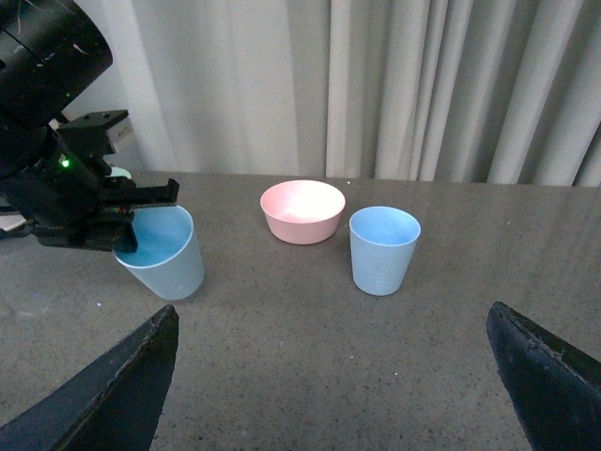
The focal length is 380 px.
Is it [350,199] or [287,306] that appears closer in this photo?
[287,306]

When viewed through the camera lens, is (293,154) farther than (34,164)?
Yes

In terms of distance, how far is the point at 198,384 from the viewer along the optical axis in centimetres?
34.5

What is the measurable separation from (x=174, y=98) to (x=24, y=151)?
46.4 centimetres

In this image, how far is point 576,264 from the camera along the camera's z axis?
48.8 centimetres

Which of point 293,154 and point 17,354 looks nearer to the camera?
point 17,354

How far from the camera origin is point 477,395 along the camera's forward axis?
0.335 m

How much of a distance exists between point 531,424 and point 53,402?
9.9 centimetres

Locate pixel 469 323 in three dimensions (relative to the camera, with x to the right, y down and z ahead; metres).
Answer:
(0.183, 0.102, 0.404)

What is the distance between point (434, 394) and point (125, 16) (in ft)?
2.198

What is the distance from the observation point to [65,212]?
0.274 metres

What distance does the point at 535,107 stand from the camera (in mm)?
589

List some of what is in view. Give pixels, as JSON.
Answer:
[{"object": "held cup", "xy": [164, 255]}]

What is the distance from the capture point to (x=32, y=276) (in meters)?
0.473

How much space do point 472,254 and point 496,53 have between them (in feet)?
1.018

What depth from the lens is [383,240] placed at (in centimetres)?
46.1

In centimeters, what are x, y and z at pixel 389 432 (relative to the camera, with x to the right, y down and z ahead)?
(7.3, 16.8, 30.8)

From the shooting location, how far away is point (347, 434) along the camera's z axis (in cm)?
30.6
